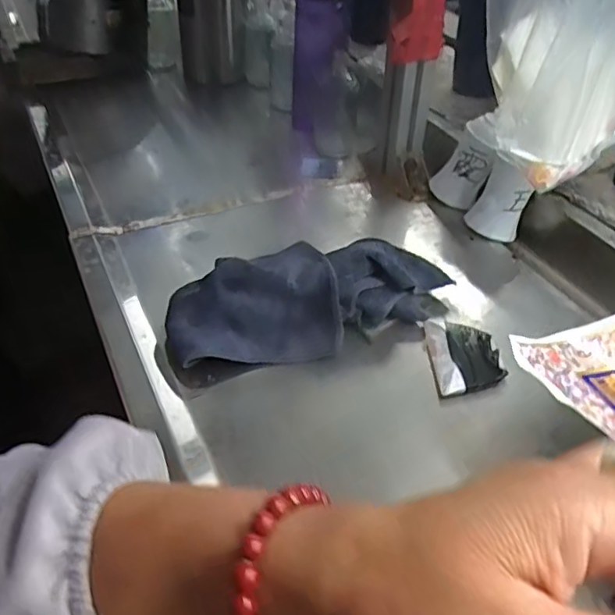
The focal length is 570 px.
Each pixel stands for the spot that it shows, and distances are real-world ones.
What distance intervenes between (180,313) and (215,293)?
1.36 inches

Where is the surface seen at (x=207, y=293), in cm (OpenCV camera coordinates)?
(-8.6, -1.2, 49.4)

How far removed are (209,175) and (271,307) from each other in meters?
0.651

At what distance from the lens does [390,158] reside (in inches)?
27.76

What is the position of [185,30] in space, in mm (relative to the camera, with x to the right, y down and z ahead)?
(-194, -441, 913)

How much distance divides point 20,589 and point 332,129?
72.7 cm

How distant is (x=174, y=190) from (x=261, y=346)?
70.5 cm

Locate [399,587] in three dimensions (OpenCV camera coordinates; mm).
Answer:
(23, 70, 145)

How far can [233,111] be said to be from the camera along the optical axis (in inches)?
38.54

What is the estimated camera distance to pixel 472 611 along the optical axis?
137mm

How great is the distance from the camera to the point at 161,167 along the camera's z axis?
3.415 feet

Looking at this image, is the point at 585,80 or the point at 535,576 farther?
the point at 585,80

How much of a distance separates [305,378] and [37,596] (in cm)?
30.5

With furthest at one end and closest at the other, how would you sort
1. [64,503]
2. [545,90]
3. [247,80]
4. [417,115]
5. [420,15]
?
1. [247,80]
2. [417,115]
3. [420,15]
4. [545,90]
5. [64,503]

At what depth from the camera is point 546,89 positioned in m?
0.371

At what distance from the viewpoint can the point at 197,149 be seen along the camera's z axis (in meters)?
1.016

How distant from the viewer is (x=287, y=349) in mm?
488

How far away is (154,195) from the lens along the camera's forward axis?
110.2cm

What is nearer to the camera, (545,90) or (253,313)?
(545,90)

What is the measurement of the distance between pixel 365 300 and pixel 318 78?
0.396m

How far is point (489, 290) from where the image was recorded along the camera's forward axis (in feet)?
1.992

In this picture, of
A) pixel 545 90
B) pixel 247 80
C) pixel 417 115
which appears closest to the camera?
pixel 545 90
